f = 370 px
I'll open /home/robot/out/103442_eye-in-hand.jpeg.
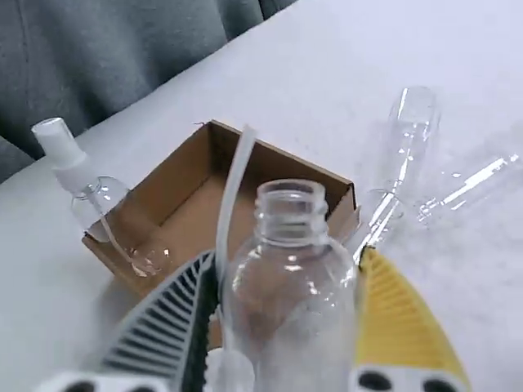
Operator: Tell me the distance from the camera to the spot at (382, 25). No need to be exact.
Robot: 41 cm.
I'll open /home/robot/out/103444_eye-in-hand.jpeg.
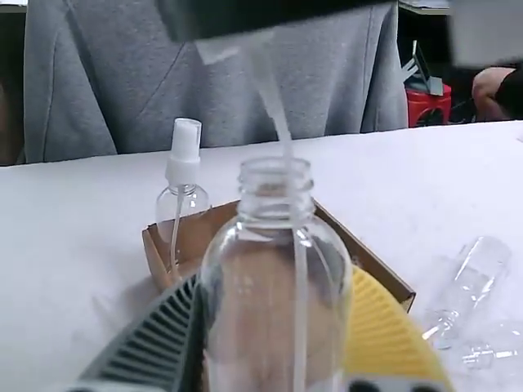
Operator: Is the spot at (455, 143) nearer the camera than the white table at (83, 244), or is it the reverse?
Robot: The white table at (83, 244).
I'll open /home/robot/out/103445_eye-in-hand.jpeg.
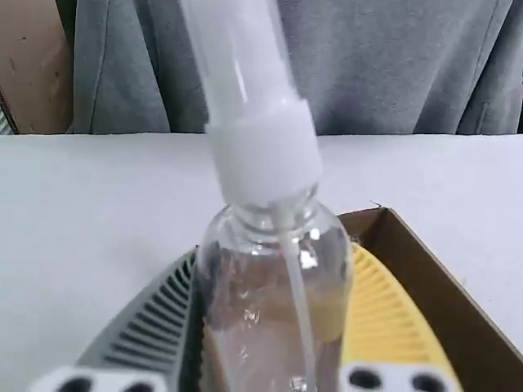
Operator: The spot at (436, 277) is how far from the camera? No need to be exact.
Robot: 22 cm.
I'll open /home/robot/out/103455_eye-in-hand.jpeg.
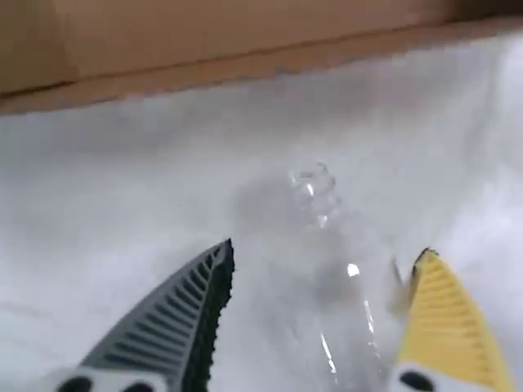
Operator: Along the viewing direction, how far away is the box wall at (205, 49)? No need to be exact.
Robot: 11 cm.
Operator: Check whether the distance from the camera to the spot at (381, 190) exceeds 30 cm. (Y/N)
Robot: N.
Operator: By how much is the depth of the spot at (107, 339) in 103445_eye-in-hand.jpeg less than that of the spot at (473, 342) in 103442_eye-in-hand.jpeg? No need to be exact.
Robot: 14 cm.
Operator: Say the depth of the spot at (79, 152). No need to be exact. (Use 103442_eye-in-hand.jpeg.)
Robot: 22 cm.
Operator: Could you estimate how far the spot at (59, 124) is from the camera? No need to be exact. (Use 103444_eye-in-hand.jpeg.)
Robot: 47 cm.
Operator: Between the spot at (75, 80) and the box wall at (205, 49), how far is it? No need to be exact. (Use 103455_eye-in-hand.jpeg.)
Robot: 4 cm.
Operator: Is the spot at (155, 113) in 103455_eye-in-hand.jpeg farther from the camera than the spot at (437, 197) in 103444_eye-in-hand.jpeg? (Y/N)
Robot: N.
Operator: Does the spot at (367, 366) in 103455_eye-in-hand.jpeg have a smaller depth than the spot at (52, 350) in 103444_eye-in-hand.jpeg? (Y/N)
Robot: Y.
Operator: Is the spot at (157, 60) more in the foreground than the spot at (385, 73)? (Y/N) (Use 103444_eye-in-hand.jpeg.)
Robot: Y.
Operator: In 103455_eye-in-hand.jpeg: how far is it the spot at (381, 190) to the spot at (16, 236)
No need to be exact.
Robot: 13 cm.
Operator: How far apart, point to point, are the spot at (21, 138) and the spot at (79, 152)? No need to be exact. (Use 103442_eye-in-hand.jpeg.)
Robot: 26 cm.
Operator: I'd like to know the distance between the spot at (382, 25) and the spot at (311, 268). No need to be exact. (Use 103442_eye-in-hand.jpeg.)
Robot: 39 cm.
